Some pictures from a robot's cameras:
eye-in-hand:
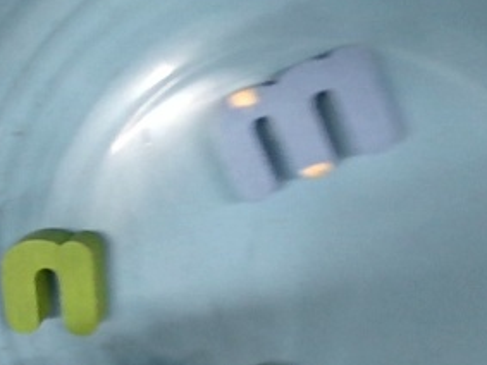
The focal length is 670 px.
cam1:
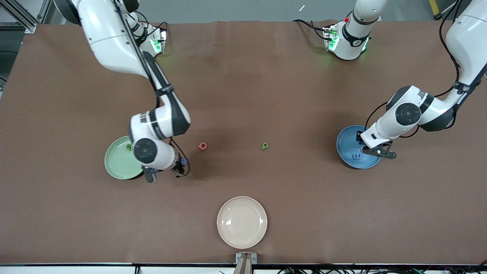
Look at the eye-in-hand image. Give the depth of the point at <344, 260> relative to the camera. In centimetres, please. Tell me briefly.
Looks like 15.8 cm.
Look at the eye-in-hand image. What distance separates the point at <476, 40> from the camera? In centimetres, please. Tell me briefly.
The point at <476, 40> sits about 14.3 cm away.
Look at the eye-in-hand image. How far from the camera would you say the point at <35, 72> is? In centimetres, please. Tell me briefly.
About 14.6 cm from the camera.
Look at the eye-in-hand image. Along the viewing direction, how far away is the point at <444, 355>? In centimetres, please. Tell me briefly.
Around 16.2 cm.
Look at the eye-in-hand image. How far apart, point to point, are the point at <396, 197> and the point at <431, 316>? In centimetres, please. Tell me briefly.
Just about 3.1 cm.
